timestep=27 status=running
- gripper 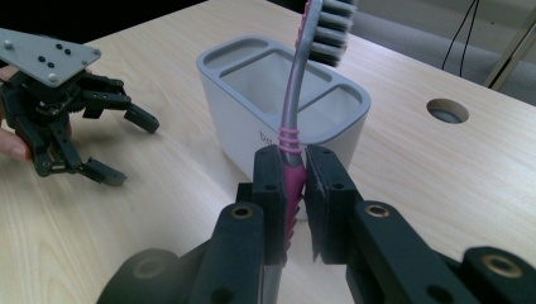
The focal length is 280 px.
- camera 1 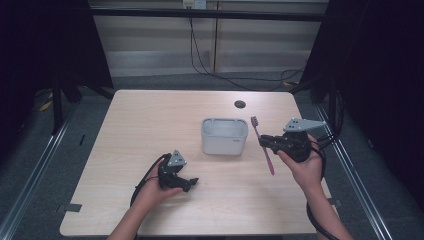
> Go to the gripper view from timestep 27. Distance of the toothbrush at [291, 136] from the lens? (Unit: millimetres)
About 99 mm.
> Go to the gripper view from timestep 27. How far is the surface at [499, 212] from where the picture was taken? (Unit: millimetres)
About 257 mm.
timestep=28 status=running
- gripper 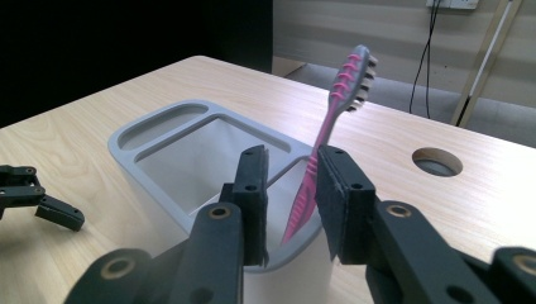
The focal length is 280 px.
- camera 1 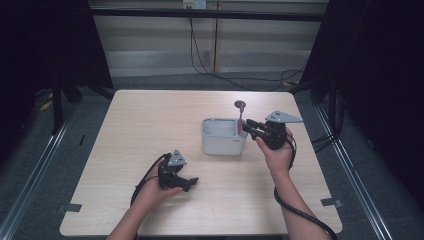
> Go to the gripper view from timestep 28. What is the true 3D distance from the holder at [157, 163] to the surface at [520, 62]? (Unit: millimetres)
About 1433 mm.
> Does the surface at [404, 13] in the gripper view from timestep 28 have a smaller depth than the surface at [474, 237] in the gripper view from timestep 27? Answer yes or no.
No.
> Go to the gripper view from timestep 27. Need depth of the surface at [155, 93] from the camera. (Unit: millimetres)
About 406 mm.
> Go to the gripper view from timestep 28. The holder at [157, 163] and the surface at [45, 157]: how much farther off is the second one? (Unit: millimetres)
About 188 mm.
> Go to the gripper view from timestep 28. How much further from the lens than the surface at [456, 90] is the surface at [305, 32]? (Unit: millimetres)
About 338 mm.
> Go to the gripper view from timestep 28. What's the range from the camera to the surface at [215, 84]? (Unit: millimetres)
About 516 mm.
